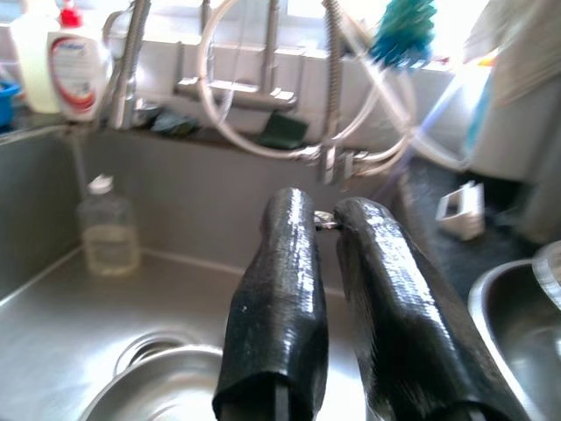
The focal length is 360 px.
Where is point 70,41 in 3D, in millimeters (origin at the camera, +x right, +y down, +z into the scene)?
(-313, -240, 520)

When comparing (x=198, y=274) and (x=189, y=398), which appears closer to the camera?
(x=189, y=398)

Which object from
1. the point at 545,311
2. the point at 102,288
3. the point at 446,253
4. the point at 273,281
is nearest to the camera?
the point at 273,281

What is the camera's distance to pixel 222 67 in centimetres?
53.5

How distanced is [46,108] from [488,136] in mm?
660

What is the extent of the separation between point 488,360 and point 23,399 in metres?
0.499

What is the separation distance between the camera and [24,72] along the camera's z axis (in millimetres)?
576

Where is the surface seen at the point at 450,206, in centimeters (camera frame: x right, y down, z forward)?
(16.8, 0.4, 34.5)

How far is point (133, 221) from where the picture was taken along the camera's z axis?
56.8cm

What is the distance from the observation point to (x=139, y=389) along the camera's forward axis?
0.372m

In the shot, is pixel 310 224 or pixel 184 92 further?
pixel 184 92

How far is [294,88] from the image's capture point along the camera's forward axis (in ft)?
1.645

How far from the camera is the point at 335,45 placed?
13.60 inches

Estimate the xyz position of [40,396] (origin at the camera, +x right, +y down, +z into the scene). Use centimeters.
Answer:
(-27.1, 22.0, 39.3)

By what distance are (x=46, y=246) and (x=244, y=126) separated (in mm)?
371

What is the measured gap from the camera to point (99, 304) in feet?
1.716

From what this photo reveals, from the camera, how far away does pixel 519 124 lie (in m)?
0.348

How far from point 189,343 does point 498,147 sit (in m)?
0.444

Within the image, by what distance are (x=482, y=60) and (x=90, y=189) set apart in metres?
0.562

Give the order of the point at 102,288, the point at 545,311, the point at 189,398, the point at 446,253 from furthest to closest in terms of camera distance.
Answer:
the point at 102,288, the point at 189,398, the point at 446,253, the point at 545,311

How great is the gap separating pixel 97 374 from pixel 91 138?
0.357m

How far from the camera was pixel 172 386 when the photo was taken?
0.387m
